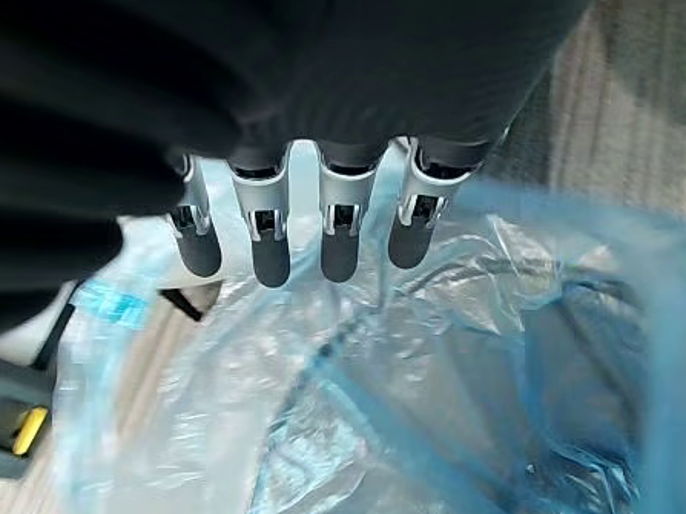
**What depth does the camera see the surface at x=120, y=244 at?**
82 millimetres from the camera.

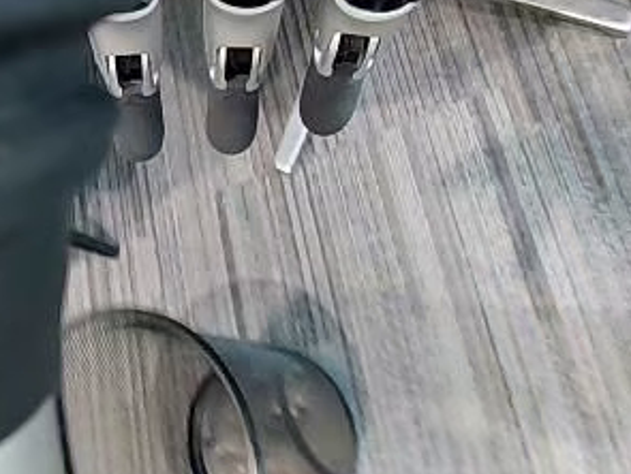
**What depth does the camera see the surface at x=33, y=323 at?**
73 millimetres from the camera.

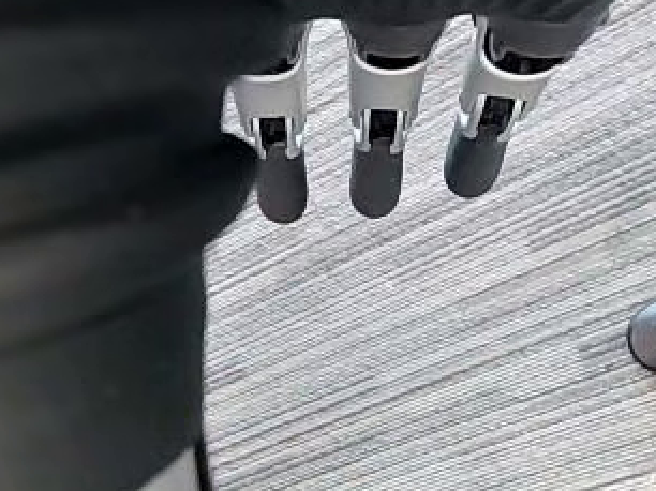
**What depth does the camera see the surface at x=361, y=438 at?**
638 millimetres from the camera.

